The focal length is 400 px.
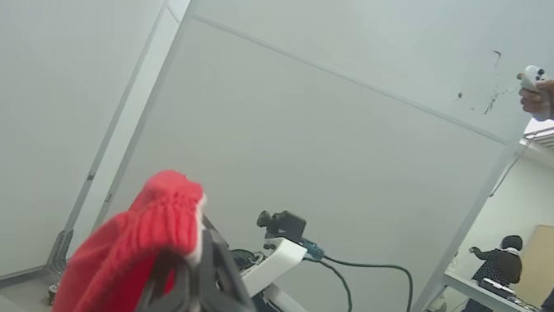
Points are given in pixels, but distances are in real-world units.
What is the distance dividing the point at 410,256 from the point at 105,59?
114.1cm

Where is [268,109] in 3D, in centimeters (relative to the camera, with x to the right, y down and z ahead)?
(-3.0, -13.8, 124.4)

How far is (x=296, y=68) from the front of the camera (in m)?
1.243

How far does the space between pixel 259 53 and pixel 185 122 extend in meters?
0.299

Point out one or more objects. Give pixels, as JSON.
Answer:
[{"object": "white controller", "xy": [530, 77]}]

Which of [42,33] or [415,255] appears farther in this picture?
[415,255]

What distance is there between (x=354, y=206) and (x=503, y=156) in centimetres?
40.8

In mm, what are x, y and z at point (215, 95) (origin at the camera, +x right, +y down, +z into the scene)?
(-188, -183, 1251)

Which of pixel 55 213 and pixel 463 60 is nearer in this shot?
pixel 463 60

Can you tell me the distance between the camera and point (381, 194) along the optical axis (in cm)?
122.8

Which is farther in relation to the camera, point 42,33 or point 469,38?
point 469,38

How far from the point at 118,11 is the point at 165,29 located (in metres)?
0.299

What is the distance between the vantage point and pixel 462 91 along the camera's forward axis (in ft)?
4.019

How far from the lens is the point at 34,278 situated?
1392 millimetres

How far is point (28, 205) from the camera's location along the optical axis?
1199mm

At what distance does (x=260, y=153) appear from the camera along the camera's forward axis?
124.4 centimetres

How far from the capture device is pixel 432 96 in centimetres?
122.7

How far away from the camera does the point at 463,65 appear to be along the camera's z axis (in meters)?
1.225
